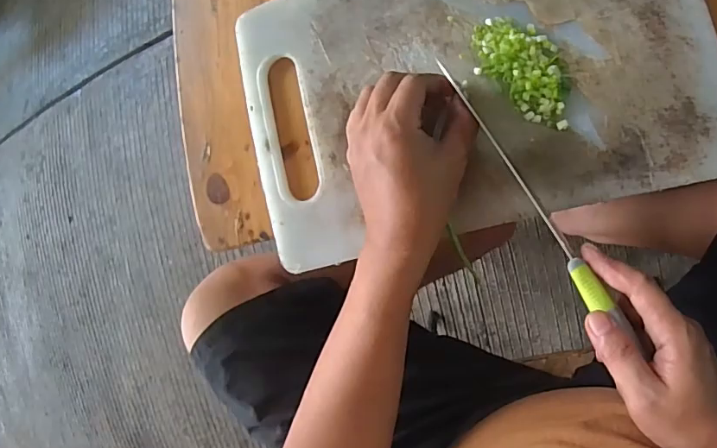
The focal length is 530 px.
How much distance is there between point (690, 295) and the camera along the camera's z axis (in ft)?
1.378

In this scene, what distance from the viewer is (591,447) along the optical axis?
1.015 feet

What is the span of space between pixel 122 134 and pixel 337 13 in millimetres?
1022

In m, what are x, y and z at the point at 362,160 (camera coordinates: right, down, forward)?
(0.002, -0.045, 0.377)

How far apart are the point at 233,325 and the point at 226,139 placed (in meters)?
0.179

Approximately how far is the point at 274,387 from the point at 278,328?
2.26 inches

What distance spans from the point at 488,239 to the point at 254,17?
424 mm

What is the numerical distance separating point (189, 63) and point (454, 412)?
44.8cm

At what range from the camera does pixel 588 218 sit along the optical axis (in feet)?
2.195

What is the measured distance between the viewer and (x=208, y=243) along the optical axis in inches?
19.61

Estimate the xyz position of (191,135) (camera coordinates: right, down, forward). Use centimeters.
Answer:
(-16.5, -8.8, 49.9)

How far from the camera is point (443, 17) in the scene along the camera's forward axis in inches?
15.96

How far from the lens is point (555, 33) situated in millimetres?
375

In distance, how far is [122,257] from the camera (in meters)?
1.283

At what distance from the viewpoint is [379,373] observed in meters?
0.374

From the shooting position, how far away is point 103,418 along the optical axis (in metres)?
1.374

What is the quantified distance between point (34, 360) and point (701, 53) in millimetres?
1832

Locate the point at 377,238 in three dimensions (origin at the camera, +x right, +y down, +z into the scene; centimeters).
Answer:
(1.4, 1.1, 37.7)
